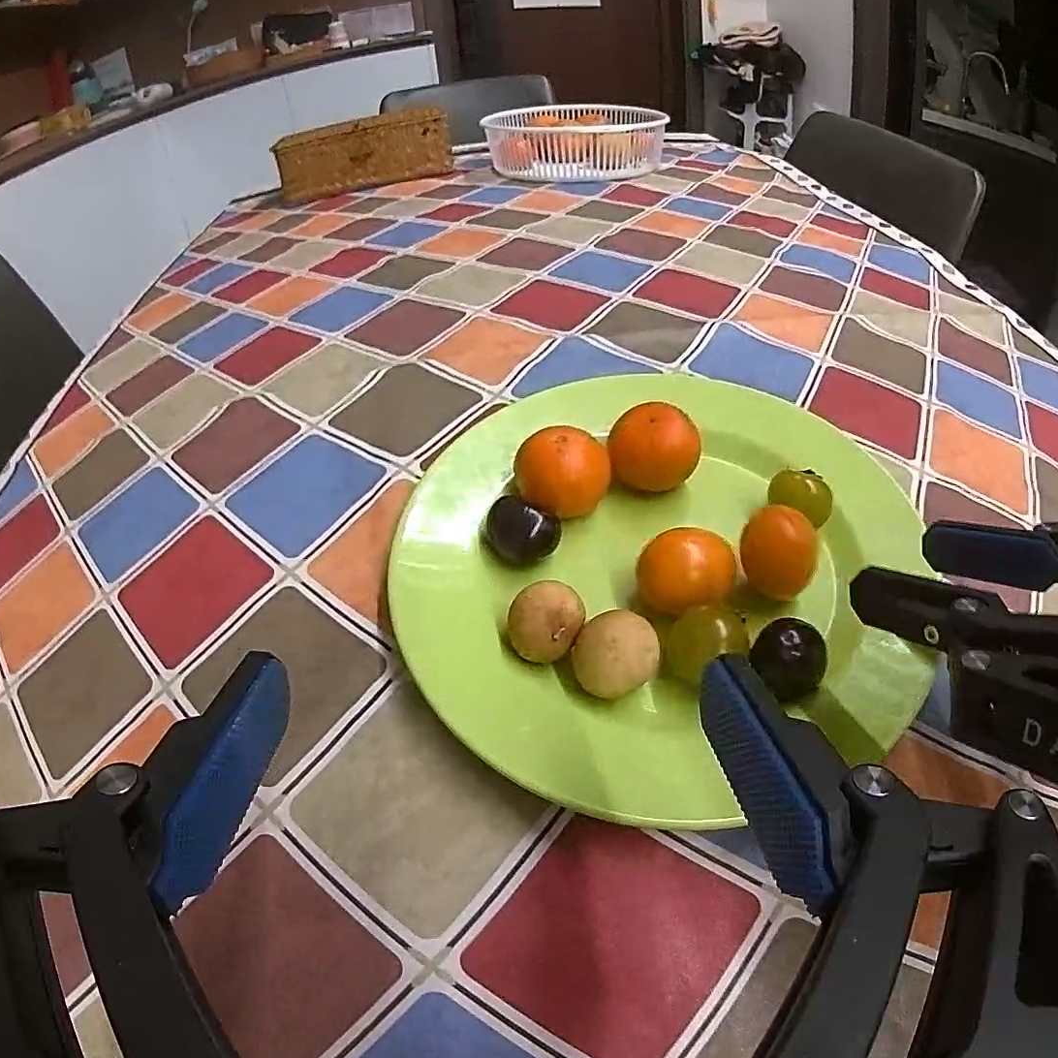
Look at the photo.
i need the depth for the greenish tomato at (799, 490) 218 millimeters
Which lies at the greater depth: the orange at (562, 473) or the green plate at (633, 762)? The orange
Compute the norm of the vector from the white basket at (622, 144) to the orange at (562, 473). 599 millimeters
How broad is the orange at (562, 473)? 39 millimeters
